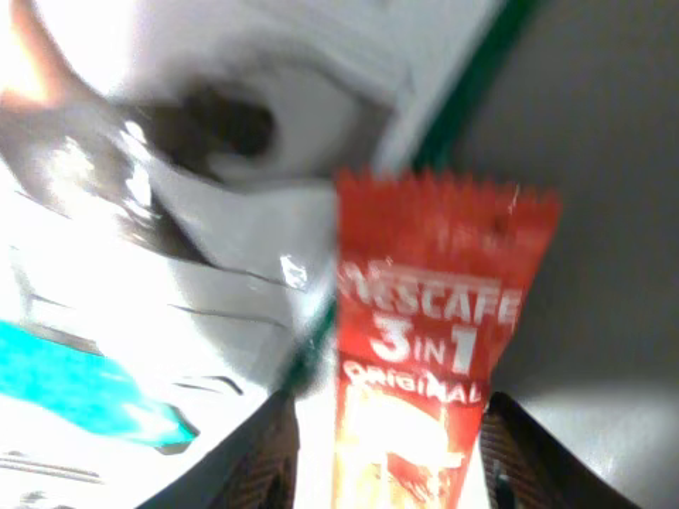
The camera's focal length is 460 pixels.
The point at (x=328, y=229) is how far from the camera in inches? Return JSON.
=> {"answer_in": 3.1}
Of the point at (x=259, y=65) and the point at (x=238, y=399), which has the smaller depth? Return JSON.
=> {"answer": "point at (x=259, y=65)"}
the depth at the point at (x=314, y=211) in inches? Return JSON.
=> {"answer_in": 3.0}
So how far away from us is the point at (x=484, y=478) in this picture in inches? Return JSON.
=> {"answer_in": 3.7}
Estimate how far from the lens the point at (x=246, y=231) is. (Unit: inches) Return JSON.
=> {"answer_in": 3.1}
